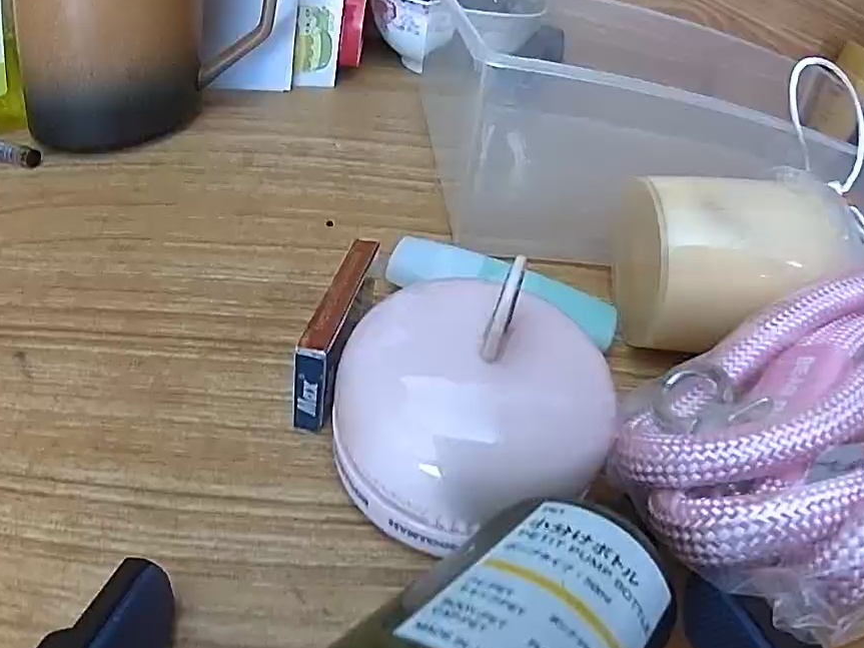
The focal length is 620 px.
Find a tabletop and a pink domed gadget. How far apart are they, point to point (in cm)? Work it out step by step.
Tabletop: at (27, 444), depth ≈ 13.2 cm
Pink domed gadget: at (468, 391), depth ≈ 11.5 cm
Difference across the image ≈ 11.0 cm
Depth difference = 13.2 - 11.5 = 1.7 cm
Distance = √(difference across the image² + depth difference²) = √(11.0² + 1.7²) = 11.1 cm
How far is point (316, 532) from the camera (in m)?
0.132
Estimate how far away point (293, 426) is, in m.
0.151
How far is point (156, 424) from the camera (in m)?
0.144
